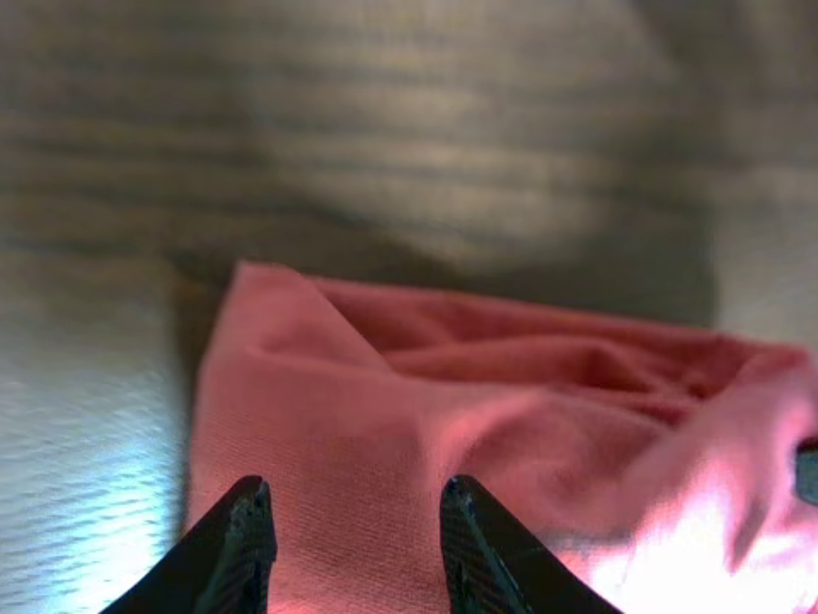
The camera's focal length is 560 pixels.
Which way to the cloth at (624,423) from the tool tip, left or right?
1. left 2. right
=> 2
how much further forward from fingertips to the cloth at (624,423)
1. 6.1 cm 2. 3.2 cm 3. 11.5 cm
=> 1
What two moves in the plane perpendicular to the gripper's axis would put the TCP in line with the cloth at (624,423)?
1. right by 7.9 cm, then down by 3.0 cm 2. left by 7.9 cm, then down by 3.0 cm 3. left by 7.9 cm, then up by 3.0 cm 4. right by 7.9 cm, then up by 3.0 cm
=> 1
